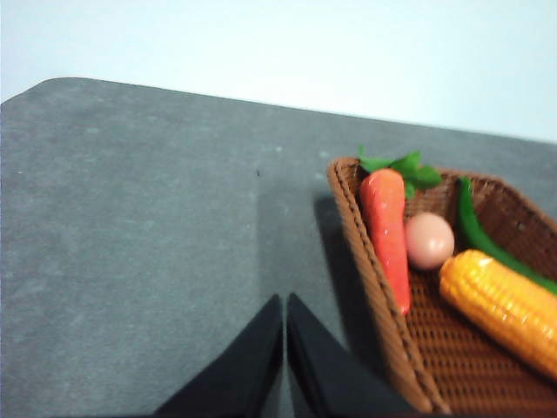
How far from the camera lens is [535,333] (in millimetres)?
249

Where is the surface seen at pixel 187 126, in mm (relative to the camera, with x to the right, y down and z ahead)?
(-139, -118, 563)

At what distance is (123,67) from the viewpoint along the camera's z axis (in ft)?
2.147

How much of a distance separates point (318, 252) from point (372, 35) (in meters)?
0.456

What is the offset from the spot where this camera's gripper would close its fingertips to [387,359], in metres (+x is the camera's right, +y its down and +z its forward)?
(0.051, 0.047, 0.079)

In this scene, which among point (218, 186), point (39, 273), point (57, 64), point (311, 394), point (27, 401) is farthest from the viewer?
point (57, 64)

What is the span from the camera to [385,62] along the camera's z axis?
26.85 inches

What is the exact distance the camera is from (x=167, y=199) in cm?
39.3

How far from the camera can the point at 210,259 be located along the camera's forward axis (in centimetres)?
32.8

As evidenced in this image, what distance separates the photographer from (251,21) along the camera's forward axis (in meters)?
0.631

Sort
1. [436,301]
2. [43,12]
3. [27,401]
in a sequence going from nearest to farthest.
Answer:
[27,401] → [436,301] → [43,12]

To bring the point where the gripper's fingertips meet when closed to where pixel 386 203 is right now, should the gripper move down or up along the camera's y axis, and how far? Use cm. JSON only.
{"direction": "up", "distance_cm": 3.5}

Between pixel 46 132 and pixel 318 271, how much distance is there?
36.9cm

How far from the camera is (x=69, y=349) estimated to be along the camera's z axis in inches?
9.33

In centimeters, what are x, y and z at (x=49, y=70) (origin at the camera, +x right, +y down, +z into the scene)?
(-38.5, -22.8, 64.7)

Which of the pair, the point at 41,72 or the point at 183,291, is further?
the point at 41,72

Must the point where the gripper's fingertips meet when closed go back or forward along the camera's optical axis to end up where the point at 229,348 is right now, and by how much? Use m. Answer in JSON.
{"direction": "back", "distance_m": 0.035}

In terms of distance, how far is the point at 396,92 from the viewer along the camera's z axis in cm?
71.3

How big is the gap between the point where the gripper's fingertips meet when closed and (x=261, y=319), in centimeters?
2.2

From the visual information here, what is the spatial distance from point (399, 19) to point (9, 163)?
58.8 cm

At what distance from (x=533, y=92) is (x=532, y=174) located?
20.3 cm

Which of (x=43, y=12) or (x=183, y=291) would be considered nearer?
(x=183, y=291)

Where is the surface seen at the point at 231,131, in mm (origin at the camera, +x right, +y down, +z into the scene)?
(-78, -115, 577)

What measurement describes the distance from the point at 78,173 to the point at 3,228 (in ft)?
0.343

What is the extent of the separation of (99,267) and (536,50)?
0.768 m

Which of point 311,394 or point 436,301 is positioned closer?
point 311,394

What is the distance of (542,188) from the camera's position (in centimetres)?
58.4
